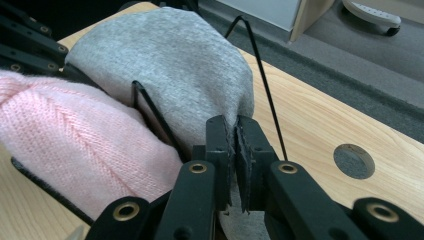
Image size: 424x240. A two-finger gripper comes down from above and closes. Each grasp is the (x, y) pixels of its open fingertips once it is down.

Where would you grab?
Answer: [[246, 75], [274, 79]]

